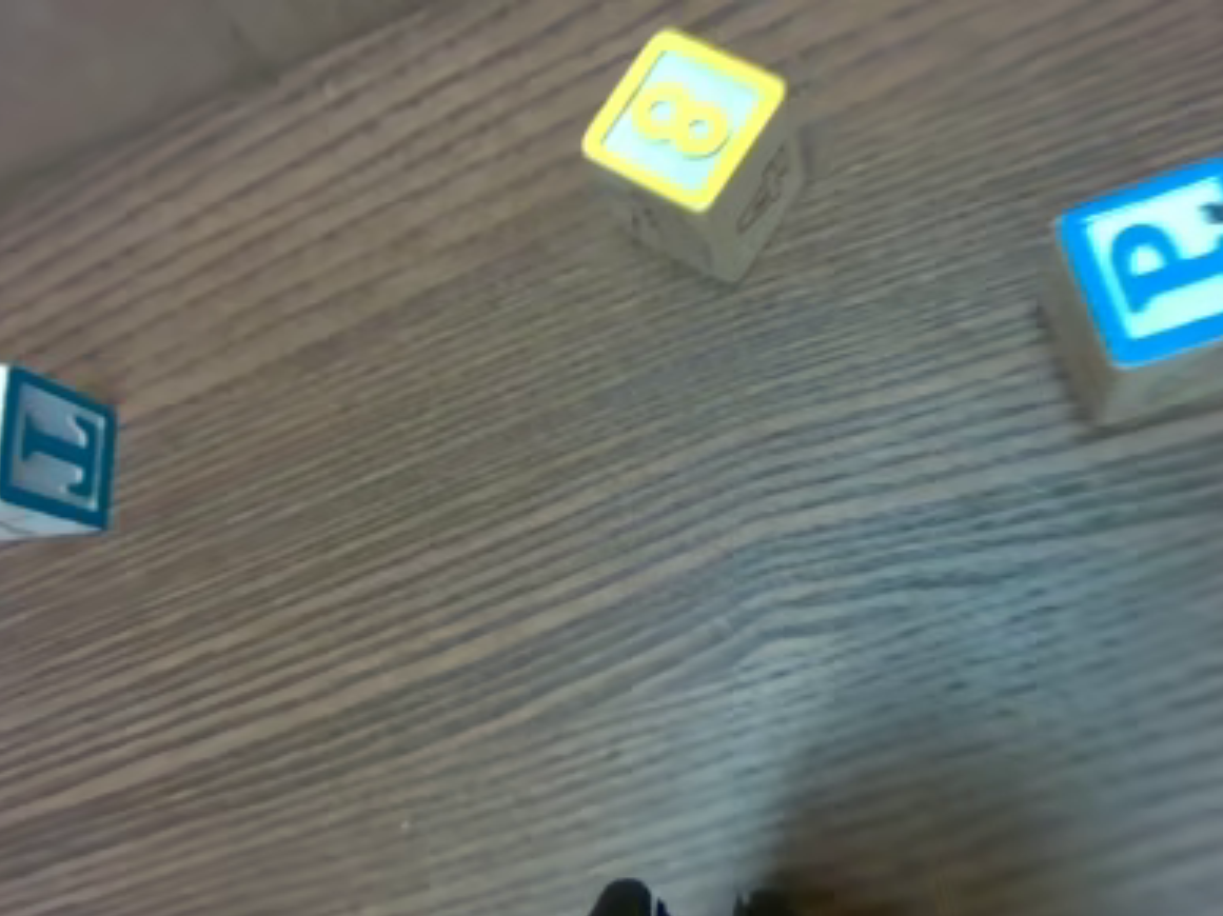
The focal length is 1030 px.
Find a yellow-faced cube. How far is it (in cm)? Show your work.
Pixel: (693, 153)
Edges: (614, 95), (785, 209)
Span in the image = sqrt((785 - 614)^2 + (209 - 95)^2) = 206 px
Actual span ≈ 3.9 cm
Distance = focal length * actual span / span in the image = 1030 * 3.9 / 206 = 19.5 cm
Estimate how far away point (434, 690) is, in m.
0.207
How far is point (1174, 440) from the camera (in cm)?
18.5
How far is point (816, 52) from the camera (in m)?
0.216
